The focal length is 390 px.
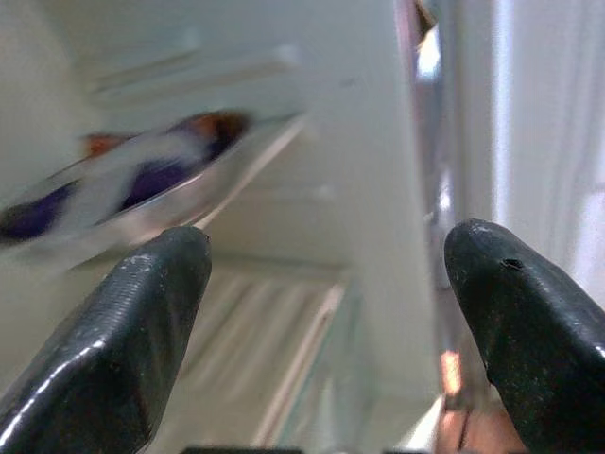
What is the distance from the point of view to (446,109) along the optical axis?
29.4 centimetres

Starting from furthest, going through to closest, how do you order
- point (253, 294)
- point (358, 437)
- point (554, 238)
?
1. point (358, 437)
2. point (253, 294)
3. point (554, 238)

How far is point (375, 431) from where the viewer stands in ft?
1.579

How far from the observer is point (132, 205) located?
0.601 ft

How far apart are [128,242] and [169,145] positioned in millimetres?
76

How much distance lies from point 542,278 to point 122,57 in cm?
41.0

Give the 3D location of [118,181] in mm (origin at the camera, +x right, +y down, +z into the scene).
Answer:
(-99, -25, 205)

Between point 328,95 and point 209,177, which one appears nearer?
point 209,177

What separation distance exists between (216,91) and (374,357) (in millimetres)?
374

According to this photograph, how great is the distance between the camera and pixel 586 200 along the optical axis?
0.239 metres

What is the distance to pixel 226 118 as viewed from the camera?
10.74 inches

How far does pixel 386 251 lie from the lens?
1.290 feet

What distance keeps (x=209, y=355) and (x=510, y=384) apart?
11.93 inches

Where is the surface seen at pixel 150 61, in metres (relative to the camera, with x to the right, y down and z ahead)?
(-0.143, -0.157, 0.358)

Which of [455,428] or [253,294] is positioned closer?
[253,294]

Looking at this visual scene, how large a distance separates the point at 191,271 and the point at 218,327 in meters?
0.295

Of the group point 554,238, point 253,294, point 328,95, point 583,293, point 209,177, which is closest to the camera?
point 583,293

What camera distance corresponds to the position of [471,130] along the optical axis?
29.1 cm

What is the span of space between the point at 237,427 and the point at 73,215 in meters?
0.188

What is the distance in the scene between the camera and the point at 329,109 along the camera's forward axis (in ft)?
1.062

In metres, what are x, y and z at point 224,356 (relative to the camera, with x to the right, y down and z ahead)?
(-0.068, 0.112, 0.334)

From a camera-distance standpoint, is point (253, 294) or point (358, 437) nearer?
point (253, 294)

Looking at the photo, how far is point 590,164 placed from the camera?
22.5 centimetres
